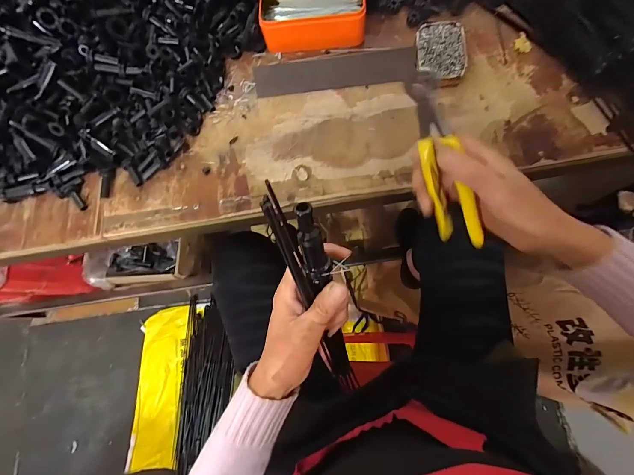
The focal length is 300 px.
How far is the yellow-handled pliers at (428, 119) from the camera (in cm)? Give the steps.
Edge pixels: (423, 70), (474, 247)
Physical span parallel to the image plane ≈ 17.0 cm
Span in pixels = √((474 − 423)² + (247 − 70)²) = 184 px
Distance from the camera = focal length × physical span ÷ span in pixels = 300 × 17.0 ÷ 184 = 27.7 cm
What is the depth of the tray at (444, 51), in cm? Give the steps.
Edge pixels: (444, 20), (444, 82)
Physical span parallel to the image plane ≈ 8.1 cm
Span in pixels = 82 − 20 = 62 px
Distance from the camera = focal length × physical span ÷ span in pixels = 300 × 8.1 ÷ 62 = 39.2 cm
